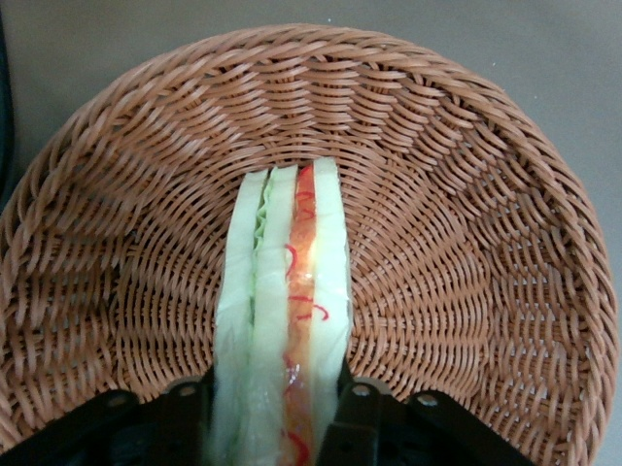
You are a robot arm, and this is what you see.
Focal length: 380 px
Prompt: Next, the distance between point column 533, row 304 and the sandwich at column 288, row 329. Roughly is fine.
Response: Roughly 141 mm

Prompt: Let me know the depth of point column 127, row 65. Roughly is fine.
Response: Roughly 213 mm

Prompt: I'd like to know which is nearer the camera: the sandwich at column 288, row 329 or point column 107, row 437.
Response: Point column 107, row 437

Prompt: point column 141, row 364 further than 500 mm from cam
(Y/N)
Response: N

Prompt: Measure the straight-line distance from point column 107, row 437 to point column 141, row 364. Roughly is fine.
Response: Roughly 113 mm

